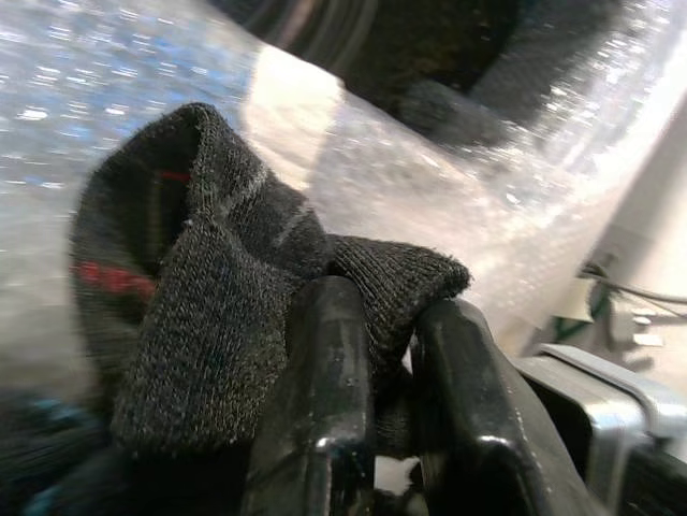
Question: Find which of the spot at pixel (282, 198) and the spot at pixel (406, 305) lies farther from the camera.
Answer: the spot at pixel (282, 198)

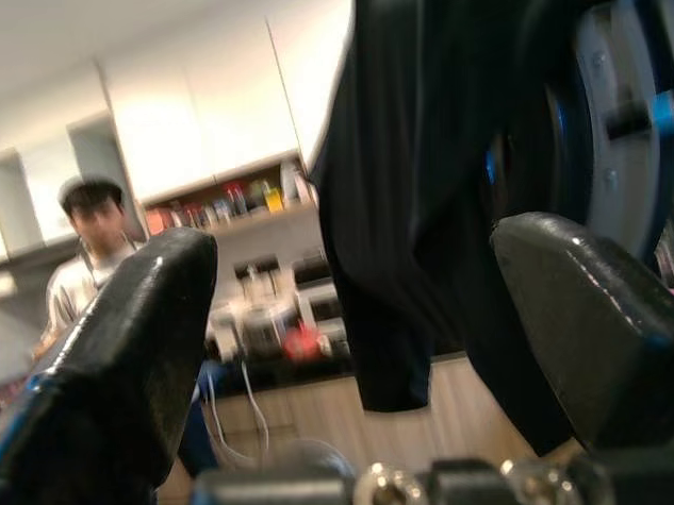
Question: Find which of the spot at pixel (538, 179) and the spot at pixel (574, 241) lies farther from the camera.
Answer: the spot at pixel (538, 179)

